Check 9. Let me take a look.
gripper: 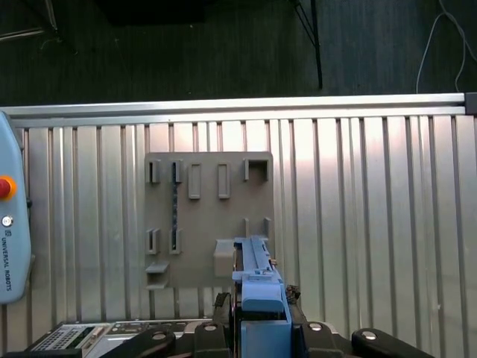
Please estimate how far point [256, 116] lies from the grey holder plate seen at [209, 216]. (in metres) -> 0.180
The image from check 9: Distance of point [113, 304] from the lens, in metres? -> 0.474
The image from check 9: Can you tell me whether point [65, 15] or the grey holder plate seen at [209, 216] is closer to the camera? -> grey holder plate seen at [209, 216]
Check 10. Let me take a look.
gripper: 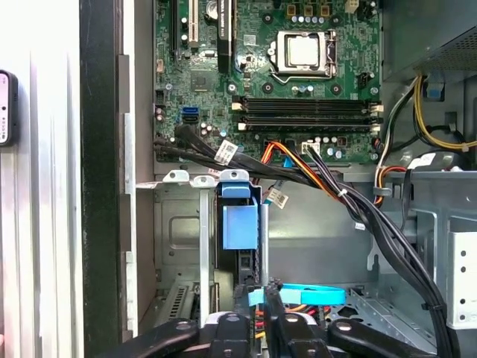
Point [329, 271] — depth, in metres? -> 0.344
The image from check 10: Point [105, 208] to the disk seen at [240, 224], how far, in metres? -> 0.076
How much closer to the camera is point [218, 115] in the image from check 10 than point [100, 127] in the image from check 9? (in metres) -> 0.171
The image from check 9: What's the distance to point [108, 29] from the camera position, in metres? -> 1.309
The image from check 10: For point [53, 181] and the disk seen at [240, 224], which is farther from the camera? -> point [53, 181]
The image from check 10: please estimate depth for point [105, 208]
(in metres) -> 0.155
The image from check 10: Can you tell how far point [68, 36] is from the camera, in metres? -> 0.319
